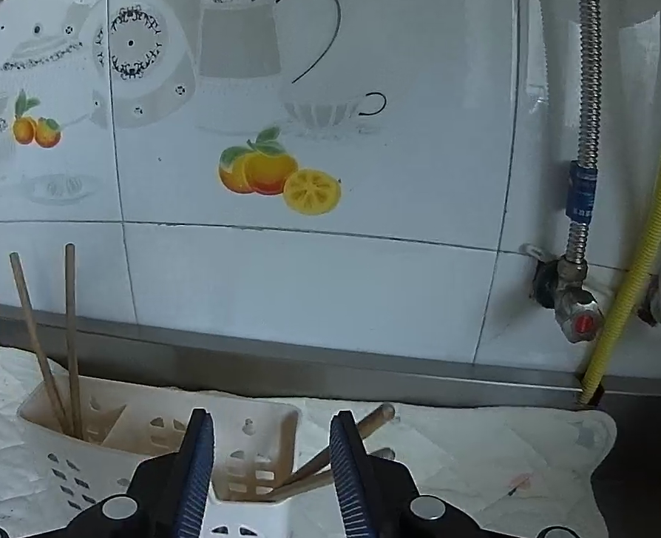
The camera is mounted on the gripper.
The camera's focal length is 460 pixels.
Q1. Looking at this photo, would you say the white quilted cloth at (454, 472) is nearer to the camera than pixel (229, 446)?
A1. no

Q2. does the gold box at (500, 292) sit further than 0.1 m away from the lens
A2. The camera can't see the gold box from here.

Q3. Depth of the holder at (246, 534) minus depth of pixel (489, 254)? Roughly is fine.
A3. -0.10 m.

